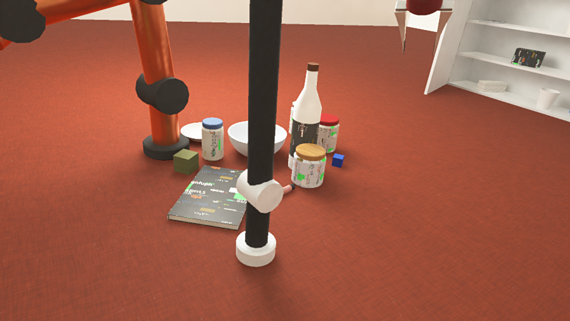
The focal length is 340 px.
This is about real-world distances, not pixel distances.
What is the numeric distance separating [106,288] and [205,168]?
1.357 ft

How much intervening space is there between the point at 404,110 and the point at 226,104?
32.28 inches

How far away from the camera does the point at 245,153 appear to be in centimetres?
99.8

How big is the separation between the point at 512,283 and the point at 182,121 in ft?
3.509

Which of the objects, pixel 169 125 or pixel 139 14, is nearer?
pixel 139 14

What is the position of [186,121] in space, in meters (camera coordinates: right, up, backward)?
(-0.361, 0.143, -1.248)

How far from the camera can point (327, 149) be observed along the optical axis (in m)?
1.098

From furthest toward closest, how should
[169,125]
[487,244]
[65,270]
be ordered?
[169,125]
[487,244]
[65,270]

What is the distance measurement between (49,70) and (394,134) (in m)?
1.633

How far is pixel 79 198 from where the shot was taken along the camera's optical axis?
0.789m

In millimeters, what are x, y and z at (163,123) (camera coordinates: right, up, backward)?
(-339, 102, -953)

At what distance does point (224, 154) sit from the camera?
3.428 feet

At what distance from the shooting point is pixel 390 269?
0.676m

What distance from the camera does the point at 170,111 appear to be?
92.8 cm

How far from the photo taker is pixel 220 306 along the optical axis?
0.566 m

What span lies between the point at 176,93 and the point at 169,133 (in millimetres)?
119

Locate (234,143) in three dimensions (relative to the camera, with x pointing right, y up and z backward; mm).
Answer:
(-147, 49, -996)

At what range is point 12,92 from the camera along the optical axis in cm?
135.6

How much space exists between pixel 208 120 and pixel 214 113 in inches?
15.14

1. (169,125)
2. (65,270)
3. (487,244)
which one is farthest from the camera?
(169,125)

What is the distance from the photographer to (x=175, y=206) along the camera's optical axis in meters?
0.772
